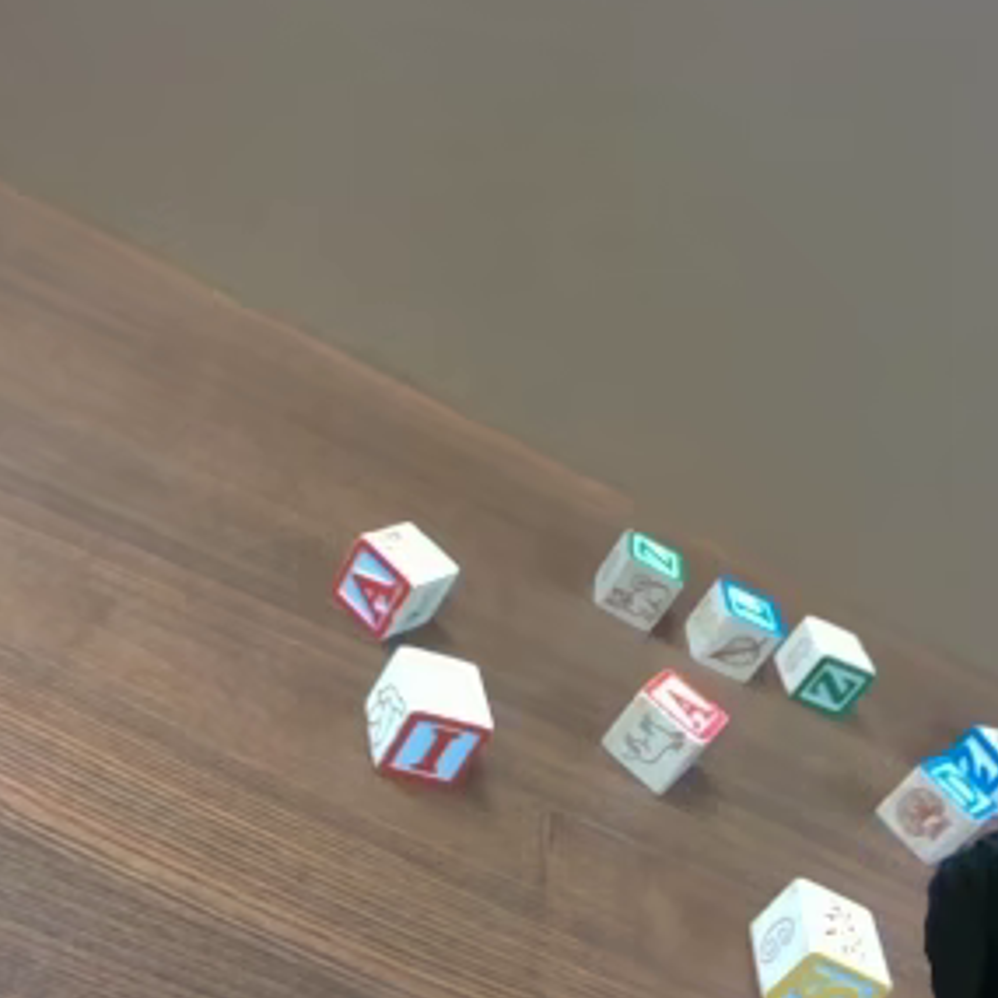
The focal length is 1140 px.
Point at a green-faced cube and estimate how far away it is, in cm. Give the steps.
Pixel: (824, 667)
Edge pixels: (791, 639), (859, 695)
Span in the image = sqrt((859 - 791)^2 + (695 - 639)^2) = 88 px
True span: about 3.9 cm
Depth = focal length * true span / span in the image = 1140 * 3.9 / 88 = 50.5 cm
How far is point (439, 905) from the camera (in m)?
0.329
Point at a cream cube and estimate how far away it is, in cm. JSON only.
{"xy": [817, 950], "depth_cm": 34.4}
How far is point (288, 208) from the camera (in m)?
0.598
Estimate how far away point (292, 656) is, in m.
0.393
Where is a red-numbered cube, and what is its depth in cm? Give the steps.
Pixel: (428, 719)
Edge pixels: (430, 653), (430, 782)
Span in the image = 782 - 653 = 129 px
True span: about 4.1 cm
Depth = focal length * true span / span in the image = 1140 * 4.1 / 129 = 36.2 cm
